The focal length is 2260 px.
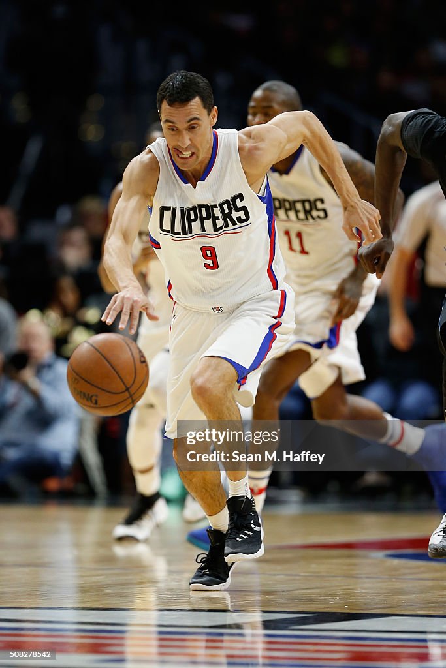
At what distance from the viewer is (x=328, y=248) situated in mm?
12359

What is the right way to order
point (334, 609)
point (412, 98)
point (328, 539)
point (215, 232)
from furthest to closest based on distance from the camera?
1. point (412, 98)
2. point (328, 539)
3. point (215, 232)
4. point (334, 609)

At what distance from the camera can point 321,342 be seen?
12.0 metres

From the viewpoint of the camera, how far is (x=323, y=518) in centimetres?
1692

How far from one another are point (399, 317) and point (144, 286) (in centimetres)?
322

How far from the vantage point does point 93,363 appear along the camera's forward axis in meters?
9.98

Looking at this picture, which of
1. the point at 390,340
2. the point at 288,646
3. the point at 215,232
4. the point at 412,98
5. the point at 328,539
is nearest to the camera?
the point at 288,646

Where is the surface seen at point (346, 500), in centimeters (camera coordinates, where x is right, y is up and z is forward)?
(110, -149, 2011)

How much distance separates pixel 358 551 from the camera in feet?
40.1

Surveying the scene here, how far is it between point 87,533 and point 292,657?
8.63 metres

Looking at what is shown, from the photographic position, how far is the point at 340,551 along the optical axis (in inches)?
482

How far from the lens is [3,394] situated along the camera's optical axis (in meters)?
21.1

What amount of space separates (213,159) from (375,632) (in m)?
3.15

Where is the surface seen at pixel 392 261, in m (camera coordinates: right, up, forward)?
(1.28, 0.55, 17.14)

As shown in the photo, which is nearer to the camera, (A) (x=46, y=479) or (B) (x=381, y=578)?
(B) (x=381, y=578)

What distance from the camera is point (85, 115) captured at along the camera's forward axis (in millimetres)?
28766

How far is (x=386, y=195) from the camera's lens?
9867 millimetres

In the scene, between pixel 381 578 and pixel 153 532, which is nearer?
pixel 381 578

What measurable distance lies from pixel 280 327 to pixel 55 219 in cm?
1873

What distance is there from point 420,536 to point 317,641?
7.53 m

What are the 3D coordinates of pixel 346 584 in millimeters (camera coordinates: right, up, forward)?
(502, -1022, 9187)

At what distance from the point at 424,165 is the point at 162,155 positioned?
28.6 ft

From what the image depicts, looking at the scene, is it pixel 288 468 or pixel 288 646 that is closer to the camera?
pixel 288 646
